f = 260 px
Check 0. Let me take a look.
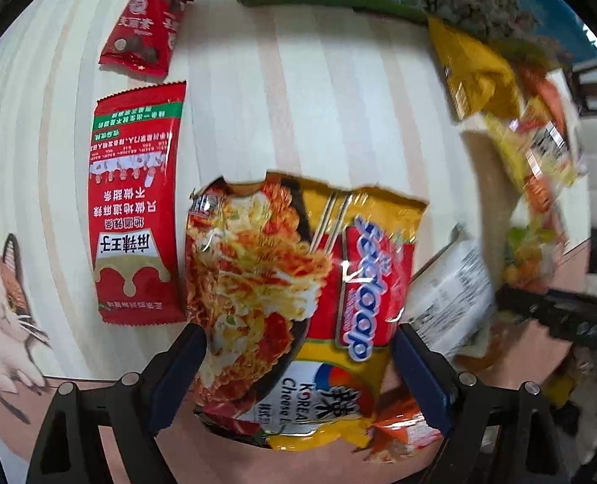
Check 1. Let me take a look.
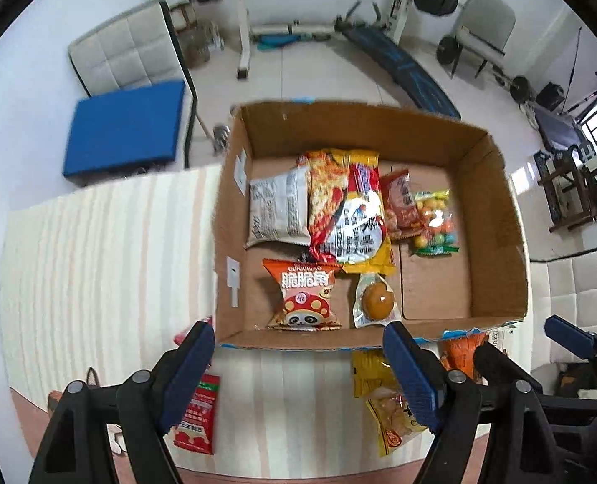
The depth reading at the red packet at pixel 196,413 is 26.5 cm.
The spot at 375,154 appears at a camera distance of 34.0 cm.
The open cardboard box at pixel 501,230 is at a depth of 26.1 cm.
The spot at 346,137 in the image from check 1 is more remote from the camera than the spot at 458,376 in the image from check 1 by 24.9 cm.
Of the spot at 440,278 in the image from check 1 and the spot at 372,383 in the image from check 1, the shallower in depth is the spot at 372,383 in the image from check 1.
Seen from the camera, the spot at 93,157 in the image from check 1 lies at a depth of 59.2 cm.
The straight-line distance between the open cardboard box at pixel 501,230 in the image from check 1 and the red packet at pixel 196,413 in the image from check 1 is 47.5 cm.
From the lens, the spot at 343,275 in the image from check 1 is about 31.9 cm away.
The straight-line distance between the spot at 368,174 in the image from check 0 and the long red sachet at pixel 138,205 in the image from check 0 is 17.4 cm.
